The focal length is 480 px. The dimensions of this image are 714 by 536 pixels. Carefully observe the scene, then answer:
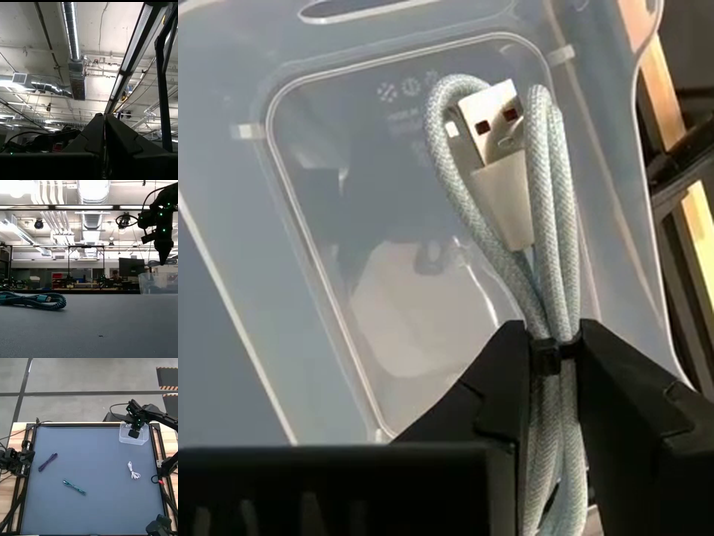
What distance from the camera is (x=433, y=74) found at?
0.732 ft

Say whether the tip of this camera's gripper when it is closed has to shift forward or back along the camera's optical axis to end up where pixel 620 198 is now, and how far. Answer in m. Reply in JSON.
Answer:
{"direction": "forward", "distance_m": 0.126}

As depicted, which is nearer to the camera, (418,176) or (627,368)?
(627,368)

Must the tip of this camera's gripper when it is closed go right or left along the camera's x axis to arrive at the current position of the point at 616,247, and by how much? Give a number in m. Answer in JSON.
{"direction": "right", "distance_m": 0.059}

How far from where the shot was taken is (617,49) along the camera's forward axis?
222 millimetres

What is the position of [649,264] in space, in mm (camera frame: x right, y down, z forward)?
(102, -2, 233)

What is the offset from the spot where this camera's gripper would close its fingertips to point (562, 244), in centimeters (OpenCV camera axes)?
(-0.2, -2.3, -0.9)

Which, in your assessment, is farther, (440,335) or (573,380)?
(440,335)

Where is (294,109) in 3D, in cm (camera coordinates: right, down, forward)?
(-6.4, -6.8, 21.8)

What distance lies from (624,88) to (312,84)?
0.14 meters

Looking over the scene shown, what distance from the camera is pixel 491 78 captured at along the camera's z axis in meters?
0.23

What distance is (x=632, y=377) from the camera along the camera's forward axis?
7.4cm

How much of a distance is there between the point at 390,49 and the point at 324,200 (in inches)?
2.85

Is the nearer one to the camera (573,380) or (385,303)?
(573,380)

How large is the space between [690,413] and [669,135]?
7.45 inches

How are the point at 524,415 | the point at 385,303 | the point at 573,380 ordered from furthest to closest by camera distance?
the point at 385,303 → the point at 573,380 → the point at 524,415

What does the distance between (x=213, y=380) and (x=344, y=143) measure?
0.423 ft

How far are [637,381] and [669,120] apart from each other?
0.611ft

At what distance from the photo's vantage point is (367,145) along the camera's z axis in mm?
225

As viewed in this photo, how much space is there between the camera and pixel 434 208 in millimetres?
237

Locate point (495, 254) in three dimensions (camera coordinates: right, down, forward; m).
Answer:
(0.011, -0.003, 0.100)

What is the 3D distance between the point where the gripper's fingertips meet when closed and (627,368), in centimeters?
3.0

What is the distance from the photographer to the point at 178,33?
20.5 cm

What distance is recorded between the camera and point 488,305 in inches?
10.00

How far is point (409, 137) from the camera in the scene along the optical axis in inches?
8.92

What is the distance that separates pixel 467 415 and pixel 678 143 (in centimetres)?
19.4

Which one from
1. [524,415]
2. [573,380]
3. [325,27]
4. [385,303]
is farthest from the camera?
[385,303]
